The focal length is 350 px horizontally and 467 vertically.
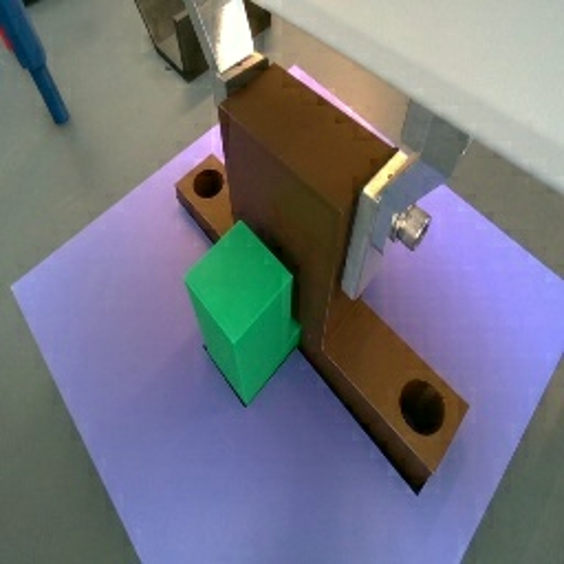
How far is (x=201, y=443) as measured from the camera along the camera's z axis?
0.160 meters

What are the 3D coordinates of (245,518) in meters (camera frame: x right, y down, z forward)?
(-0.013, 0.076, 0.148)

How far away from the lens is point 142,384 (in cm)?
17.1

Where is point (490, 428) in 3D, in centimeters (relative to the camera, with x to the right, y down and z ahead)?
(10.2, 5.1, 16.2)

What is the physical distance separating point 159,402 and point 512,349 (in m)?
0.181

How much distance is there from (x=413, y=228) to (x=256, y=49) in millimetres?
330

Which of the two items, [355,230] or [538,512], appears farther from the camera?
[538,512]

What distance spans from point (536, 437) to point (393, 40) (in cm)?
22.8

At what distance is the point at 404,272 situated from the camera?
19.8cm

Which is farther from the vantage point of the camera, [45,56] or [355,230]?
[45,56]

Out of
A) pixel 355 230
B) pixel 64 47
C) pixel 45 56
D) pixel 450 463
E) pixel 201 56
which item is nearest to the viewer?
pixel 355 230

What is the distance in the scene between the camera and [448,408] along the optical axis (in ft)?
0.533

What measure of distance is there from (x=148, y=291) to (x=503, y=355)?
0.626 feet

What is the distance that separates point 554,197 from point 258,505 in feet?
1.011

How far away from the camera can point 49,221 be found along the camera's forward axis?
28.2 centimetres

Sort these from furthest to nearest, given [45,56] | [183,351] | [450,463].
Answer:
[45,56], [183,351], [450,463]

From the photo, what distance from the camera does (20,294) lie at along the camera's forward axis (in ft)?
0.627

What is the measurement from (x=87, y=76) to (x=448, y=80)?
40.2 centimetres

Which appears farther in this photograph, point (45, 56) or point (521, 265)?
point (45, 56)

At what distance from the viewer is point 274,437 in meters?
0.161

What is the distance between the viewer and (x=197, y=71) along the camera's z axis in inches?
13.97

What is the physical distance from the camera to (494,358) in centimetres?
17.6

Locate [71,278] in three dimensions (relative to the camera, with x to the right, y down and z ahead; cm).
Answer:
(-11.6, -0.3, 19.6)
